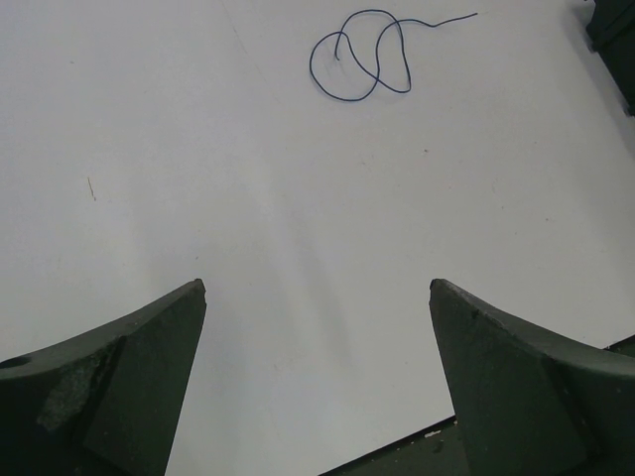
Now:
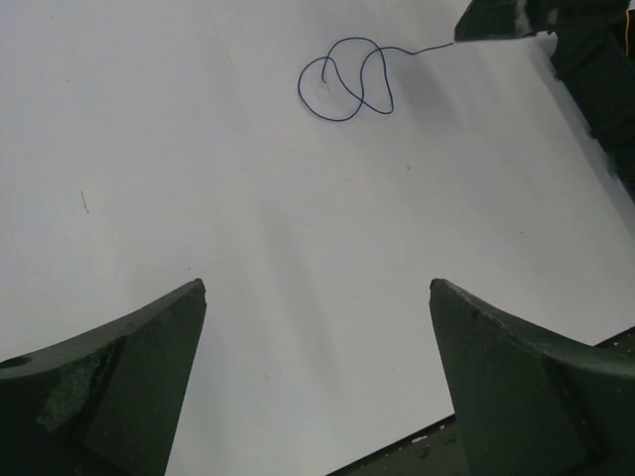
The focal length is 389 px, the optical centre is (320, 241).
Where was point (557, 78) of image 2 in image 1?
[592, 50]
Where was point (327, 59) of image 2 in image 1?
[341, 34]
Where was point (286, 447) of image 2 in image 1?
[296, 439]
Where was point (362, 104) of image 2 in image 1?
[377, 83]
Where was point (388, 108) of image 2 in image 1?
[405, 86]
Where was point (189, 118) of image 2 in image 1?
[196, 101]
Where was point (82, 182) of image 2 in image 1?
[89, 170]
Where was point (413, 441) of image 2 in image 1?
[425, 436]
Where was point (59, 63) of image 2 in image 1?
[63, 45]
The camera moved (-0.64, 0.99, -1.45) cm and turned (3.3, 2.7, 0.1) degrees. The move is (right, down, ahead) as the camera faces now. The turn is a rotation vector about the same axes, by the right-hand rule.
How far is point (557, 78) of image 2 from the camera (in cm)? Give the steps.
Same point in image 1: (592, 50)
Lens distortion: small
With the camera's turn undone = (592, 50) rotated by (-3.3, -2.7, -0.1) degrees = (559, 82)
Shift in y = 82 - 78 = 4 px, too small to triangulate
Estimated depth: about 50.0 cm
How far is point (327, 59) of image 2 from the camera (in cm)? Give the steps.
Same point in image 1: (341, 34)
Lens distortion: small
With the camera's turn undone = (341, 34) rotated by (-3.3, -2.7, -0.1) degrees = (322, 62)
Shift in x = 322 - 327 = -5 px, too small to triangulate
Estimated depth: about 46.0 cm
